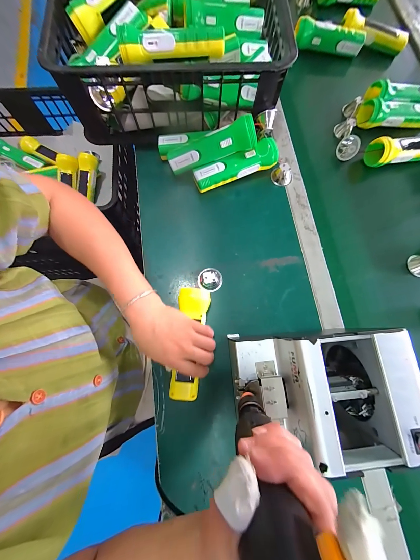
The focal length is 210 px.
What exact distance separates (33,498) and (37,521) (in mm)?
19

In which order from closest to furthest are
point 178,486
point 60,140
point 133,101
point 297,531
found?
point 297,531 < point 178,486 < point 133,101 < point 60,140

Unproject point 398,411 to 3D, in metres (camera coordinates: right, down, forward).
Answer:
(0.184, 0.128, 0.204)

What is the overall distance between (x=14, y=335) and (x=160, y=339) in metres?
0.146

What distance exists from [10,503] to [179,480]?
259 mm

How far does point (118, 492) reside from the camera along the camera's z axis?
1.323 feet

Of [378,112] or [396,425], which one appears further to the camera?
[378,112]

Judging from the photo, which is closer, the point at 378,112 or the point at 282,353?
the point at 282,353

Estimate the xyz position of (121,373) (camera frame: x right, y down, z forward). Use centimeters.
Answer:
(-15.0, 15.7, 35.3)

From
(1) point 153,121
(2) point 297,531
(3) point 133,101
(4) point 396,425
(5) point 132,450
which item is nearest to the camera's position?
(2) point 297,531

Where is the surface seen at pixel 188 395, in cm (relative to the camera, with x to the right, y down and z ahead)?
(-3.1, 16.7, 30.2)

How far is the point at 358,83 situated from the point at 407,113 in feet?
0.746

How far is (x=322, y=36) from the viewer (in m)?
0.514

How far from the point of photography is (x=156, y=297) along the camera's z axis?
29.3 cm

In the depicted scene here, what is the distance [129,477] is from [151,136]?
2.304 feet

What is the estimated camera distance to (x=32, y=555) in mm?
156

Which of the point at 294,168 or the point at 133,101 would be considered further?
the point at 294,168

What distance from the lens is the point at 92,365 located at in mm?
255

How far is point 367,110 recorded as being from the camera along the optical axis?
46.8cm

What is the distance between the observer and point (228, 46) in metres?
0.374

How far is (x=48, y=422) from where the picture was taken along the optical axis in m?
0.199

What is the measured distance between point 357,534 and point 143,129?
0.569 meters

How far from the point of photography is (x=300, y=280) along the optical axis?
0.378m
